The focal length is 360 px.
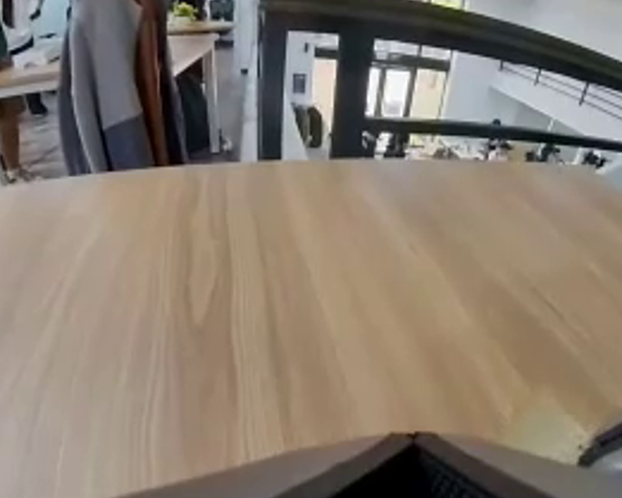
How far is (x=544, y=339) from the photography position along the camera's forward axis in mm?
278

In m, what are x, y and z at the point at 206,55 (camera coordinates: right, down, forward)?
(-0.692, -1.184, 2.143)

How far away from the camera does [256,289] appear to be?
343 millimetres

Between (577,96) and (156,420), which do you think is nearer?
(156,420)

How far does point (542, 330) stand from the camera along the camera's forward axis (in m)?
0.29

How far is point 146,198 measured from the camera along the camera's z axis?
1.576 ft

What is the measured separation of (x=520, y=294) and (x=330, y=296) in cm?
20.0

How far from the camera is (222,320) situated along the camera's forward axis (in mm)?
312

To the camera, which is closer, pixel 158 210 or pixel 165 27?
pixel 158 210

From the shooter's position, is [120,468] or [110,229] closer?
[120,468]

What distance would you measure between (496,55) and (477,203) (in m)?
0.40

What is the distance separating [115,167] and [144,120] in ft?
0.42

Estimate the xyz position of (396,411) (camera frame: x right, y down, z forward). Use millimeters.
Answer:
(57, 117, 237)

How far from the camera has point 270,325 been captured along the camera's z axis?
30.7 centimetres

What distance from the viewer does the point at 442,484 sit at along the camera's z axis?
0.262 feet

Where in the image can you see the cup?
(551, 432)

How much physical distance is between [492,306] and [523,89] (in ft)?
21.66

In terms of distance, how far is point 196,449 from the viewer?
222mm
